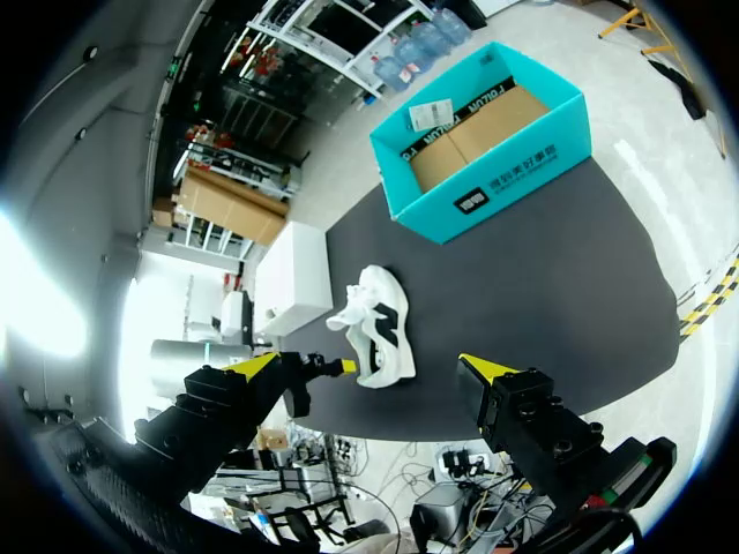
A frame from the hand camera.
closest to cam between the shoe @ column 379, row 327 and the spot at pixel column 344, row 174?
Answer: The shoe @ column 379, row 327.
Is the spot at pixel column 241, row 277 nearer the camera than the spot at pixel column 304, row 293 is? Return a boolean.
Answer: False
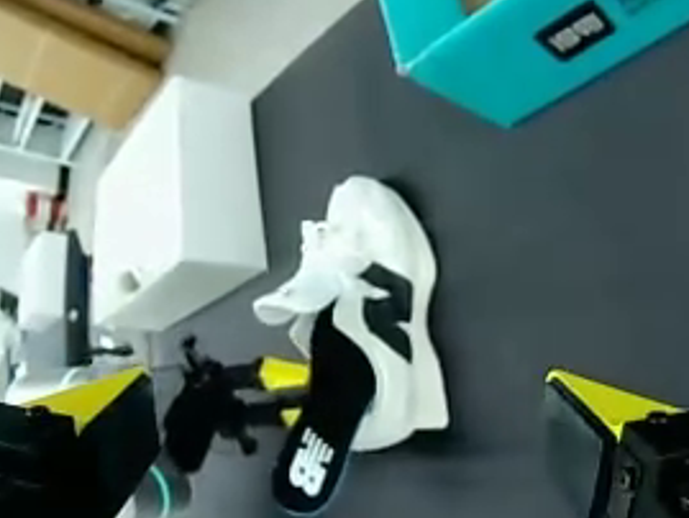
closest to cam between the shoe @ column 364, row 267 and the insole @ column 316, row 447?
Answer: The insole.
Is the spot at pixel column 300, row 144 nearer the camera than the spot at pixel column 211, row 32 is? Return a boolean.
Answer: True
